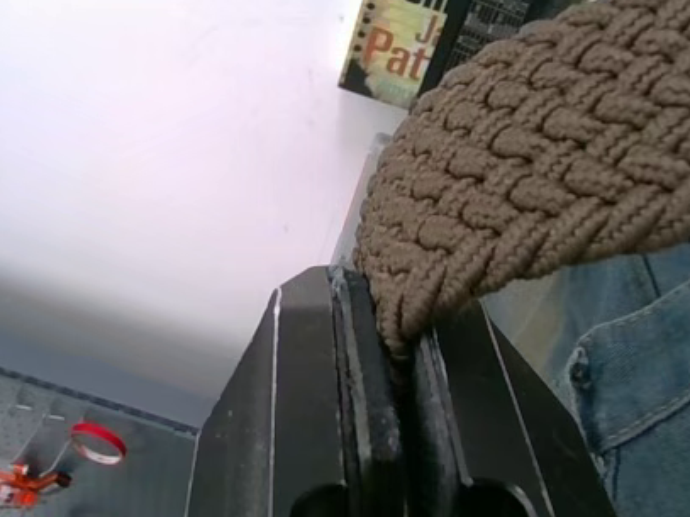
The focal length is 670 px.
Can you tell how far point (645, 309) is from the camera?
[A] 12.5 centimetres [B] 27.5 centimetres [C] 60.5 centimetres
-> [B] 27.5 centimetres
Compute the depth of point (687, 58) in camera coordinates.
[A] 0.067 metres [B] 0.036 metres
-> [A] 0.067 metres
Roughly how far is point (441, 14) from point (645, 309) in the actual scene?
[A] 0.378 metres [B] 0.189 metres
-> [A] 0.378 metres
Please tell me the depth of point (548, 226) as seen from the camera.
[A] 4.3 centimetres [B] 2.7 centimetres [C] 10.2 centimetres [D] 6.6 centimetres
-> [D] 6.6 centimetres
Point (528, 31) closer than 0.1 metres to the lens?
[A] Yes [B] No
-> [A] Yes
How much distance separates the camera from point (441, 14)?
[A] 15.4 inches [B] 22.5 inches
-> [B] 22.5 inches
